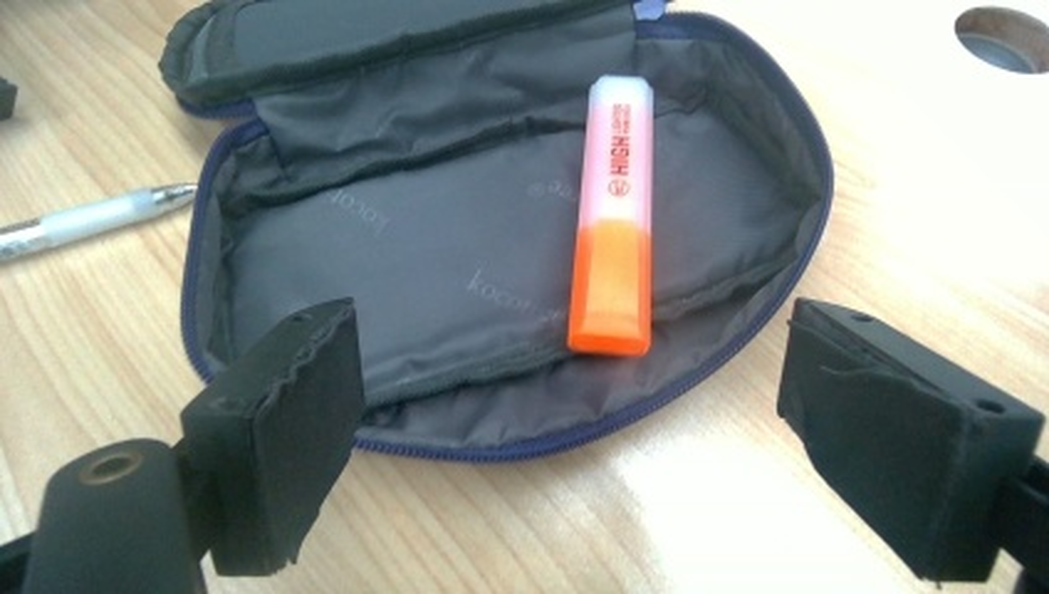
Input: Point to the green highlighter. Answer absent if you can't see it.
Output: absent
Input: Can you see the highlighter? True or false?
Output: True
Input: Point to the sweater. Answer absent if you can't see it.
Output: absent
